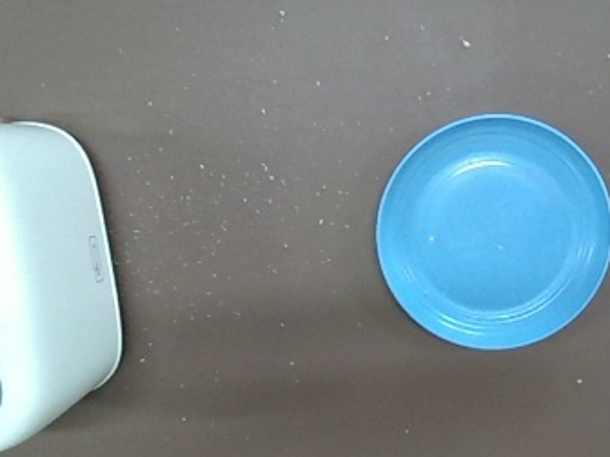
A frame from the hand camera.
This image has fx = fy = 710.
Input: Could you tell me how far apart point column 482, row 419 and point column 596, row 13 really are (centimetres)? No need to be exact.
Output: ~37 cm
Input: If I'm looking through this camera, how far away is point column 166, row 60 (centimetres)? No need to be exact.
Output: 61 cm, roughly.
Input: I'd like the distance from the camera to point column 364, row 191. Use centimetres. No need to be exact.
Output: 60 cm.
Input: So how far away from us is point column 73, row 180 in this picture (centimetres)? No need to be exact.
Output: That's 57 cm.
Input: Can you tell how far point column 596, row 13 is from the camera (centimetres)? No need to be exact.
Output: I'd say 57 cm.
